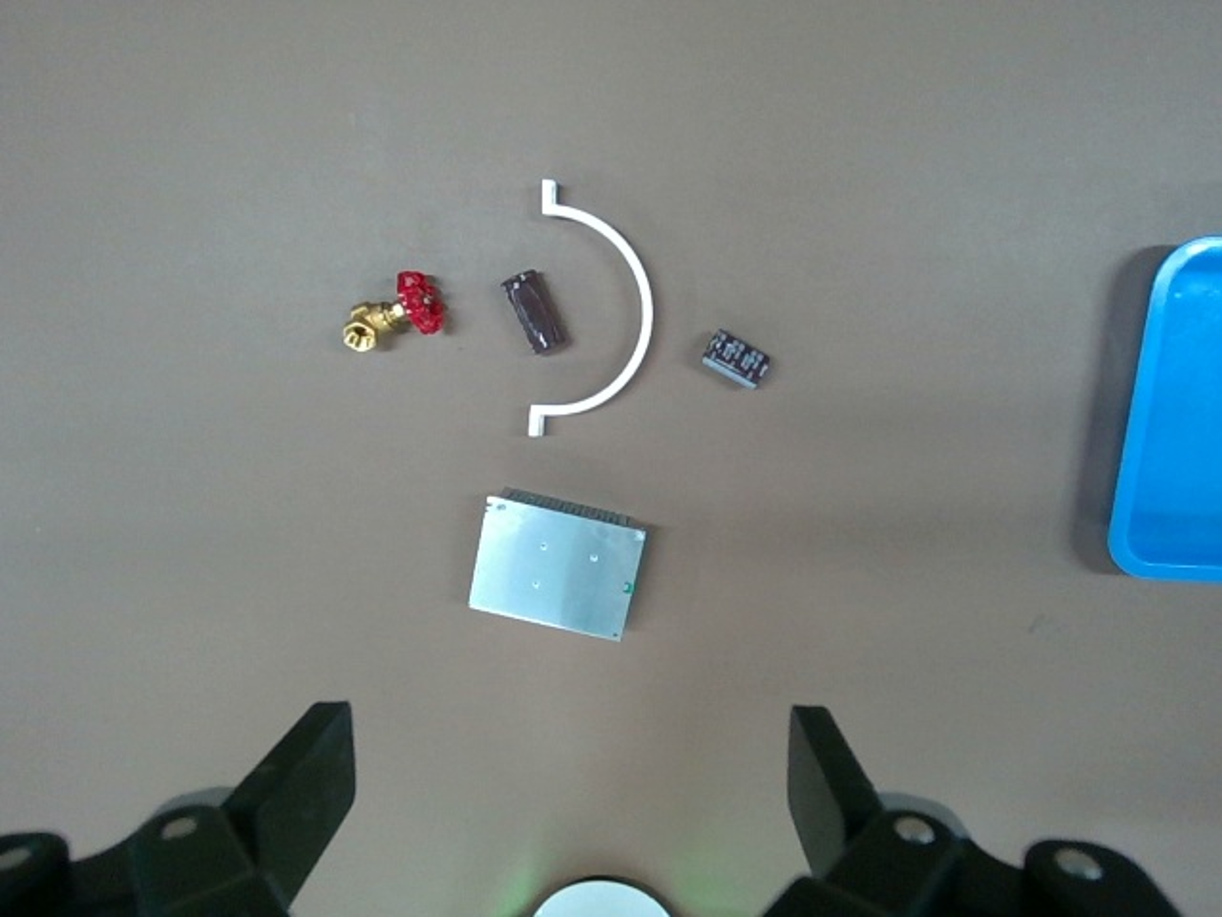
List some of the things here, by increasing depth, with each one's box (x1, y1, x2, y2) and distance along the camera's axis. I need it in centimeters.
- white curved handle: [529, 180, 653, 437]; 56.8 cm
- brass valve: [344, 302, 412, 353]; 57.8 cm
- silver metal box: [470, 489, 645, 640]; 60.5 cm
- blue plastic tray: [1109, 237, 1222, 583]; 60.7 cm

